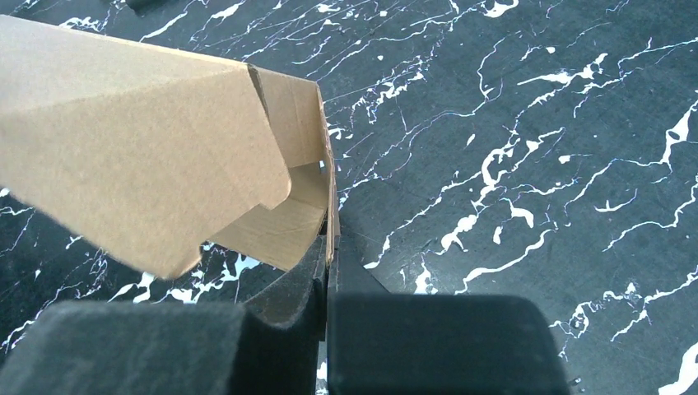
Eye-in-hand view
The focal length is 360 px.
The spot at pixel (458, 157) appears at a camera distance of 0.242 m.
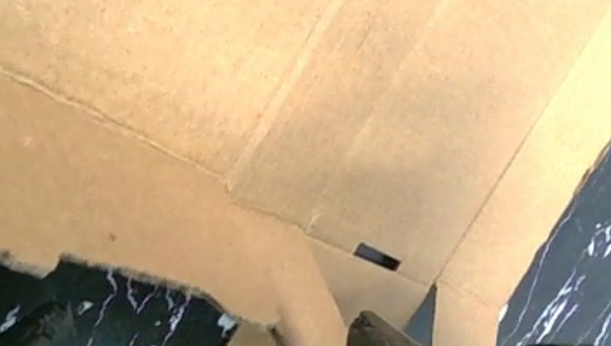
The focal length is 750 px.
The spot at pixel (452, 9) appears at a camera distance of 0.208 m.
